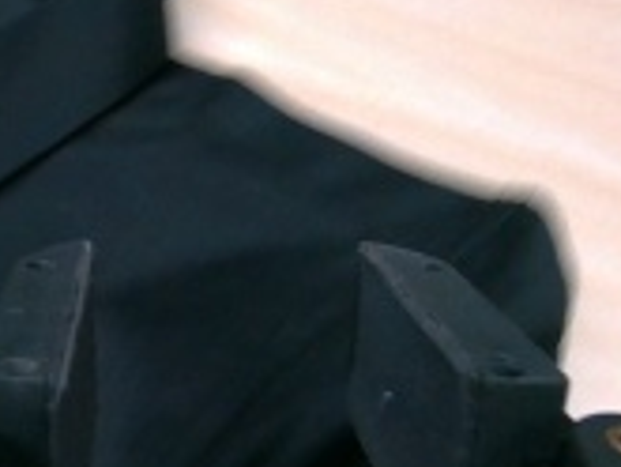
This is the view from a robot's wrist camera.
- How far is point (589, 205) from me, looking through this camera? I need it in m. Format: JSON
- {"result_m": 0.290}
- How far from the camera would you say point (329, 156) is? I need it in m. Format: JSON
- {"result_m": 0.277}
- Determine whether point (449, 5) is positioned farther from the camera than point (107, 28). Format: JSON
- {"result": true}
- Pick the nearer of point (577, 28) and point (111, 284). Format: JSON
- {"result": "point (111, 284)"}
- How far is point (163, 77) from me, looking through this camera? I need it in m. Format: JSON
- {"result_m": 0.286}
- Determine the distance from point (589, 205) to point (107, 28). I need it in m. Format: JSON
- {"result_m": 0.169}
